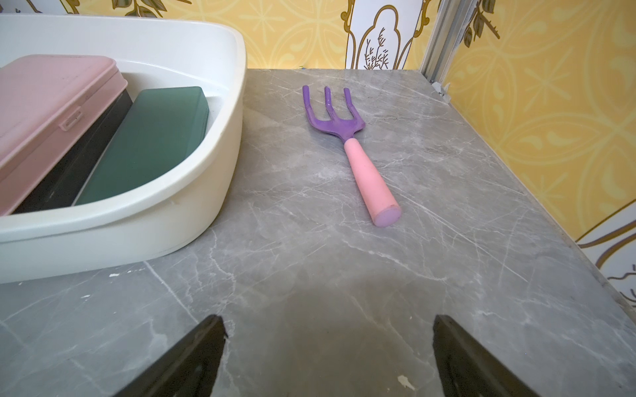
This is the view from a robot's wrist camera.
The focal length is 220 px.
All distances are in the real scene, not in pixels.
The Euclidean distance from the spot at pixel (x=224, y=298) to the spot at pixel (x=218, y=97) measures 0.252 metres.
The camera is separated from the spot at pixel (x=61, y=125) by 0.183 metres.
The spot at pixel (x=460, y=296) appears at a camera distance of 0.173 metres.
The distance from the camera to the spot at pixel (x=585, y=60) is 0.243 metres.
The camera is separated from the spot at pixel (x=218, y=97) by 0.303 metres.
